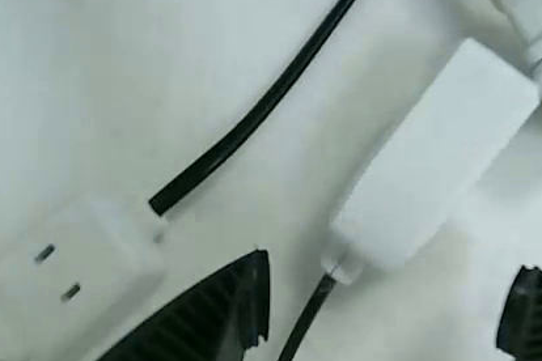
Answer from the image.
What gripper opening do I need for the white plug in m?
Answer: Roughly 0.020 m.
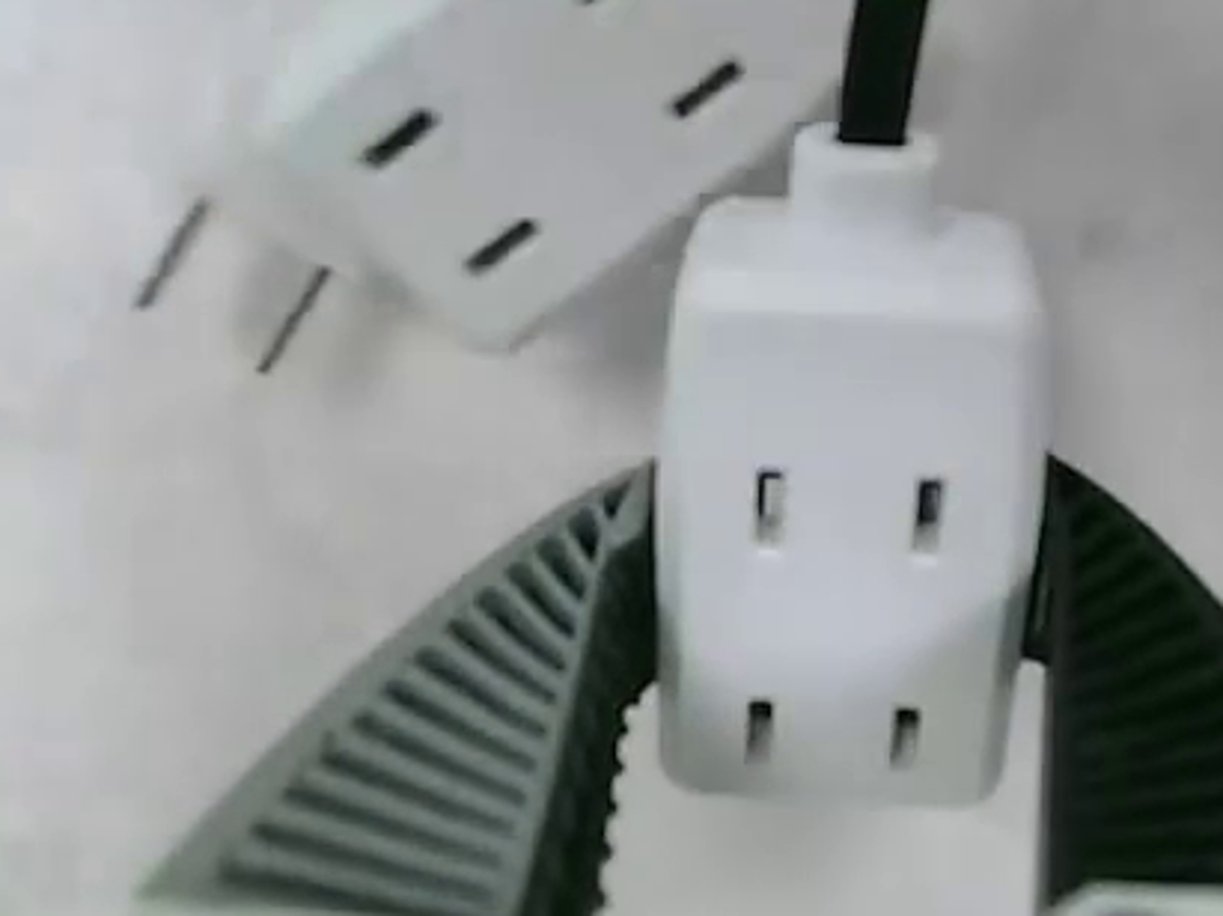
What gripper opening do I need for the white outlet block in m?
Answer: Roughly 0.031 m.
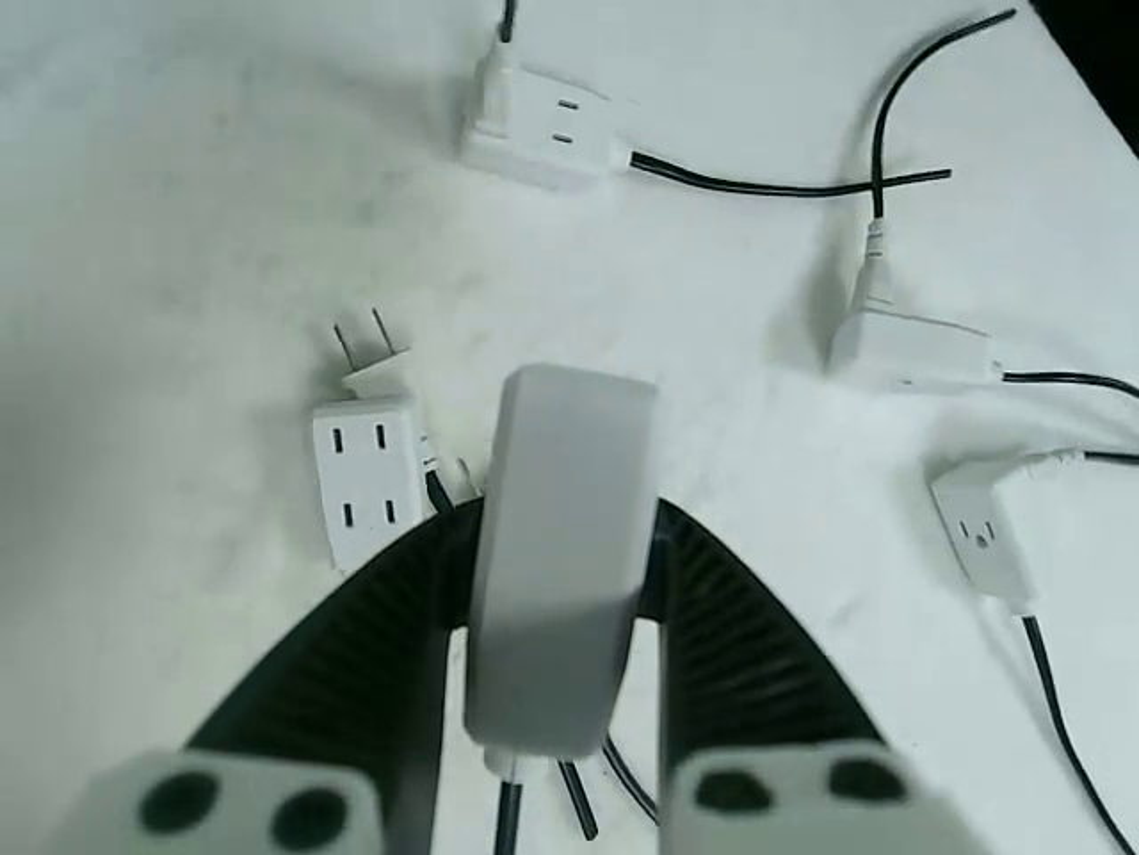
What gripper opening do I need for the white oblong plug in m?
Answer: Roughly 0.024 m.
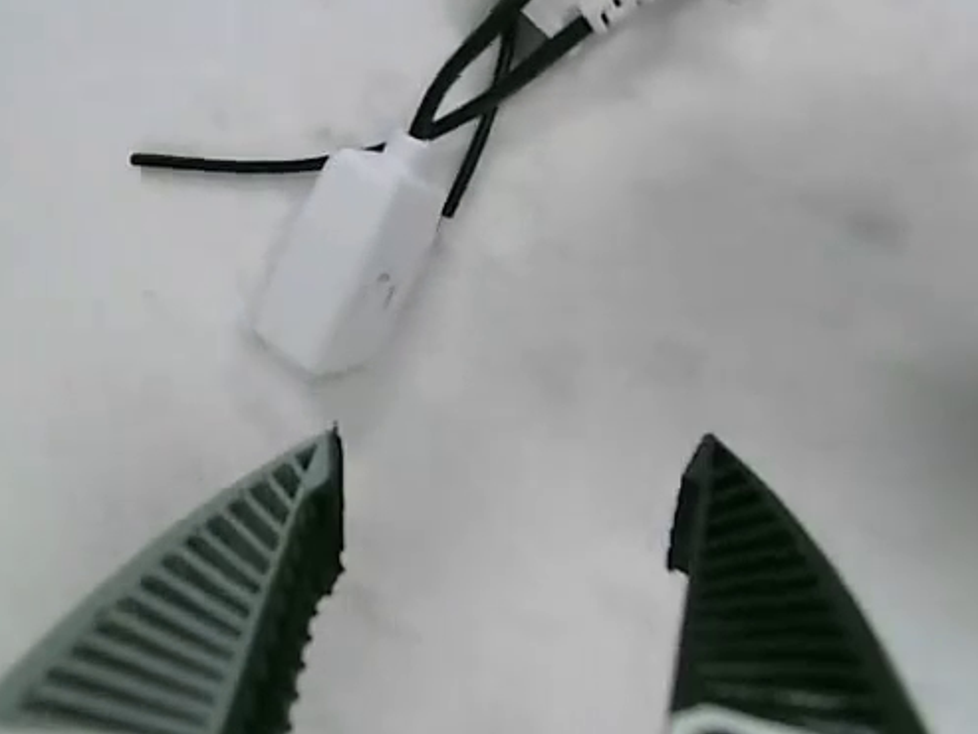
What gripper opening do I need for the white outlet socket in m?
Answer: Roughly 0.034 m.
